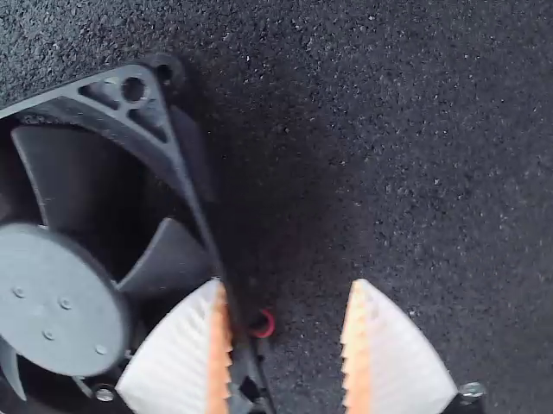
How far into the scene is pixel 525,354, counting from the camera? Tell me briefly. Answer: The depth at pixel 525,354 is 148 millimeters.
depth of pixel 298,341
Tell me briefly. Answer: Along the camera's viewing axis, pixel 298,341 is 139 millimeters out.
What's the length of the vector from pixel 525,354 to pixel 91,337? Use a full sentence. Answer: Measured in 3D, the distance from pixel 525,354 to pixel 91,337 is 145 millimeters.
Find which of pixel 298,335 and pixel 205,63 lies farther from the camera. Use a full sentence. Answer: Out of pixel 298,335 and pixel 205,63, the one further from the camera is pixel 298,335.
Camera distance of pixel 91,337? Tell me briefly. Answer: The camera's distance to pixel 91,337 comes out to 101 millimeters.
